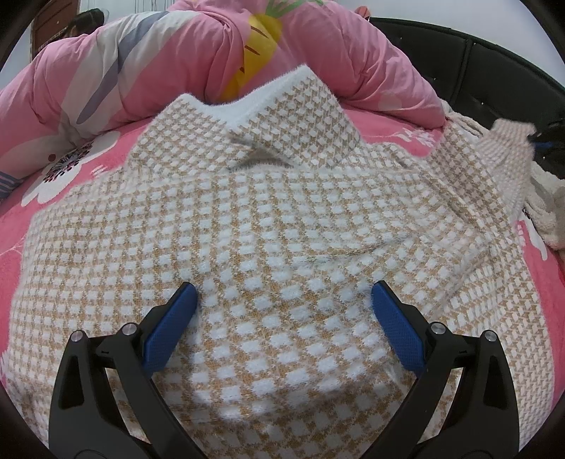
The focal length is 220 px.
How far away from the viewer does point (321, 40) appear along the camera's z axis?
284 millimetres

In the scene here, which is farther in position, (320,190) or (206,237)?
(320,190)

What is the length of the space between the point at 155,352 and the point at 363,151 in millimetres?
251

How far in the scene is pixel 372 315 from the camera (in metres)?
0.107

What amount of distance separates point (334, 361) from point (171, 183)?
17.9 cm

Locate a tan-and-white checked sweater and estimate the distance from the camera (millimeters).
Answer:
(268,219), 141 millimeters

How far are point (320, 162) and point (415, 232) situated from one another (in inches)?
4.37

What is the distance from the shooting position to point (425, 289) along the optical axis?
0.113 m

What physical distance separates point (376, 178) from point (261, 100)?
0.463 ft

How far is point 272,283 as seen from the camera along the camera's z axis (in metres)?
0.111

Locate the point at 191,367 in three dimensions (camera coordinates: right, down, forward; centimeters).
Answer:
(-4.6, 7.1, 8.5)

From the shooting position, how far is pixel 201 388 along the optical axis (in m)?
0.078

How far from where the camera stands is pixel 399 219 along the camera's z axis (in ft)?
0.508

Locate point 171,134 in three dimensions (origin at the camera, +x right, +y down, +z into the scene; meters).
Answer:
(-0.117, -0.094, 0.189)

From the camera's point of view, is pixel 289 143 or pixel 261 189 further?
pixel 289 143

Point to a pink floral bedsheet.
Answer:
[21, 219]

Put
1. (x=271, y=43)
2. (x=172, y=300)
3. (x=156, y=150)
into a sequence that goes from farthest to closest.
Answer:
1. (x=271, y=43)
2. (x=156, y=150)
3. (x=172, y=300)

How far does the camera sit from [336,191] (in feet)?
0.559

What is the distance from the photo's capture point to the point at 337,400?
78mm
